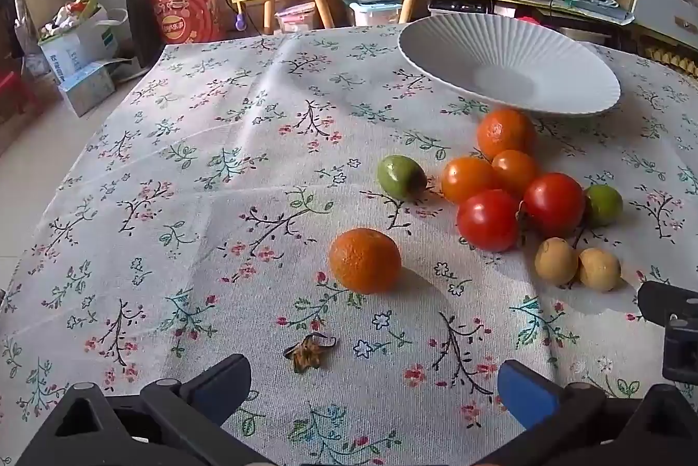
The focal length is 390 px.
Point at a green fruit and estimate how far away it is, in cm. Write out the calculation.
Pixel: (401, 178)
Edge pixels: (382, 188), (418, 165)
Size in pixels = sqrt((418 - 382)^2 + (188 - 165)^2) = 43 px
True size: about 2.7 cm
Depth = focal length * true size / size in pixels = 390 * 2.7 / 43 = 24.5 cm
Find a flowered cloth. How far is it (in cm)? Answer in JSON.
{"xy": [179, 248], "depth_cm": 22.9}
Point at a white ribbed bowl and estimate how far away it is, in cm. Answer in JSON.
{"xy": [493, 58], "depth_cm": 33.9}
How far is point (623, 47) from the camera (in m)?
0.918
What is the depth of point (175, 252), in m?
0.227
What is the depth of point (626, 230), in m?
0.220
